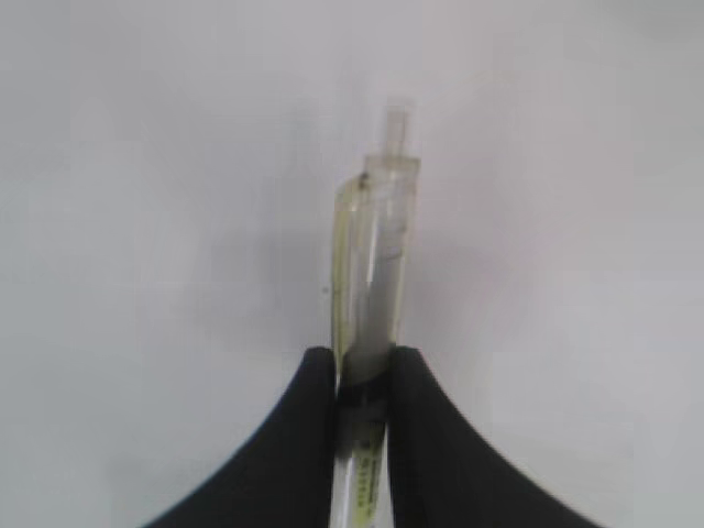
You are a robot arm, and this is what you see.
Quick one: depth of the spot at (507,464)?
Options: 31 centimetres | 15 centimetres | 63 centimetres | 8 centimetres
8 centimetres
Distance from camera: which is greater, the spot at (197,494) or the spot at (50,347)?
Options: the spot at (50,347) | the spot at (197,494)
the spot at (50,347)
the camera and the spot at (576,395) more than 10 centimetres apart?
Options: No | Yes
Yes
